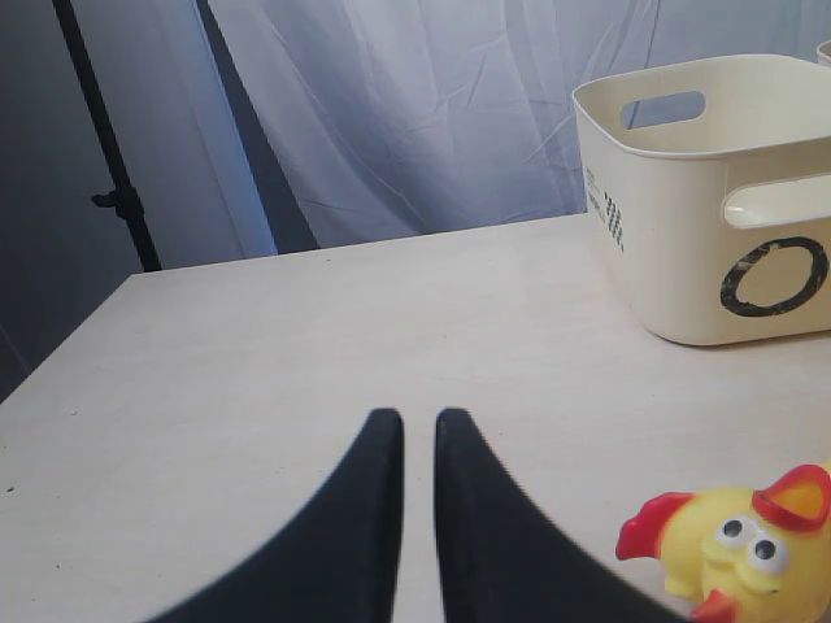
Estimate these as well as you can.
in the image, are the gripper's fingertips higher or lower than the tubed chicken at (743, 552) Higher
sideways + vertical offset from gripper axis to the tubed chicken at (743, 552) Right: 11.6 centimeters and down: 10.0 centimeters
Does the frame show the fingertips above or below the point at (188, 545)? Above
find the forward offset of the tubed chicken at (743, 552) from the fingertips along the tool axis 8.2 centimeters
